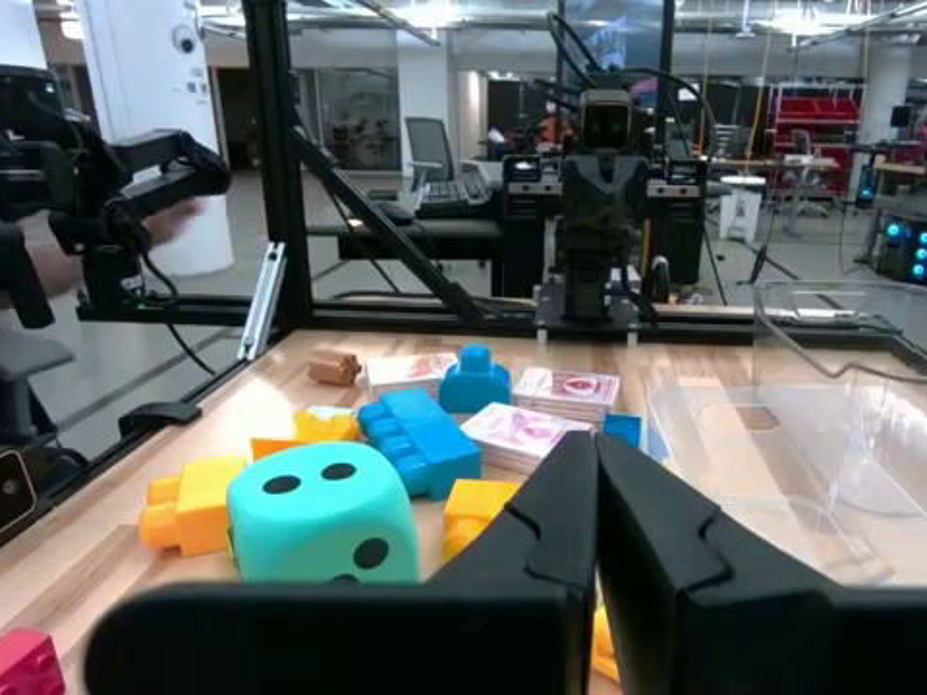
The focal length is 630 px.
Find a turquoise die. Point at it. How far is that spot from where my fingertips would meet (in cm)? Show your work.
Where the fingertips would meet: pixel (595, 457), depth: about 10.9 cm
Turquoise die: pixel (323, 520), depth: about 28.4 cm
Ahead = object depth - fingertip depth = 28.4 - 10.9 = 17.5 cm
Right of the fingertips: about -10.6 cm
Down from the fingertips: about 5.9 cm
Distance = sqrt(ahead^2 + right^2 + down^2) = sqrt(17.5^2 + (-10.6)^2 + 5.9^2) = 21.3 cm
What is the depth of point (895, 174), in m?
4.91
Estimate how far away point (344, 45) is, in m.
4.71
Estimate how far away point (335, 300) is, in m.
0.85
